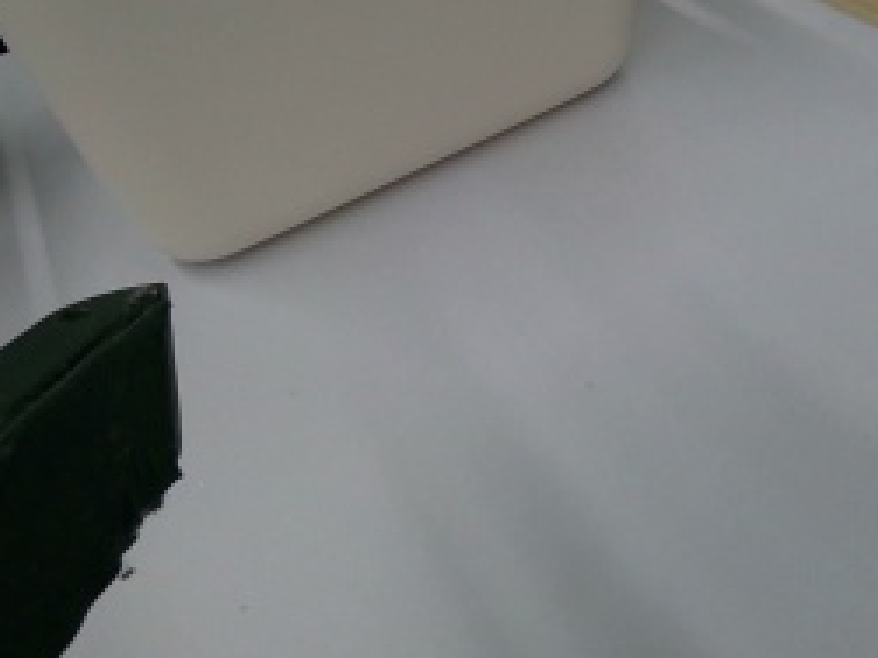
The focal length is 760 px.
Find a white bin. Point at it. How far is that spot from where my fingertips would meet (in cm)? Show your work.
Where the fingertips would meet: pixel (531, 296), depth ≈ 11.2 cm
White bin: pixel (295, 5), depth ≈ 25.4 cm
Forward = object depth − fingertip depth = 25.4 − 11.2 = 14.2 cm
Right of the fingertips ≈ -6.7 cm
Down from the fingertips ≈ -8.9 cm
Distance = √(forward² + right² + down²) = √(14.2² + (-6.7)² + (-8.9)²) = 18.0 cm
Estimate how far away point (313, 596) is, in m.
0.22
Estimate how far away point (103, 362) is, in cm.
7.3
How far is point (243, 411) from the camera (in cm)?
26.6
